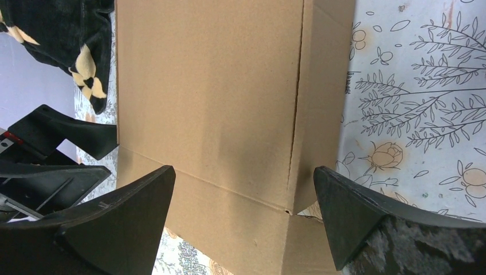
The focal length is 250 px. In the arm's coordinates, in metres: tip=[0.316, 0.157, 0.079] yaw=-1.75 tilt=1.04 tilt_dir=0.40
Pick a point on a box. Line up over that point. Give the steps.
Box: pixel (233, 65)
Where the gripper would land: (251, 169)
Gap right in the image: about -0.013 m
Gap up in the image: about 0.065 m
Image right, in the arm's axes = (cos(yaw), sin(yaw)) = (cos(-1.75), sin(-1.75)) = (-0.178, -0.984)
Image up, in the arm's axes = (-sin(yaw), cos(yaw)) = (0.984, -0.178)
Move = gap right * image right + gap up * image up = -0.013 * (-0.178, -0.984) + 0.065 * (0.984, -0.178) = (0.066, 0.001) m
New position = tip + move = (0.316, 0.157) + (0.066, 0.001) = (0.382, 0.158) m
Length of the move = sqrt(0.066^2 + 0.001^2) = 0.066 m
Lined up already (within 0.02 m)? 0.066 >= 0.02, so no
